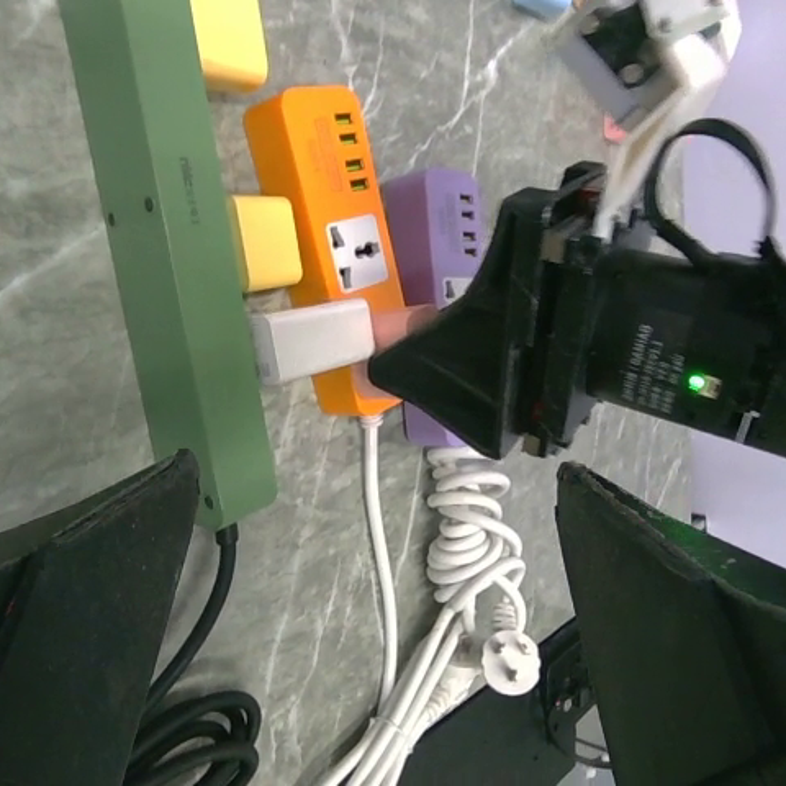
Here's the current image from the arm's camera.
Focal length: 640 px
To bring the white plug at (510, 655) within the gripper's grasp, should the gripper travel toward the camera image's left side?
no
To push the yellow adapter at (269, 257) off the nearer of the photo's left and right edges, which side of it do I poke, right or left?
right
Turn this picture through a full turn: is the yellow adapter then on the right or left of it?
left
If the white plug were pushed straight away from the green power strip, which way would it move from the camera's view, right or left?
right
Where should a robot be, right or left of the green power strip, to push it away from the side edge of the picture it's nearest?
left
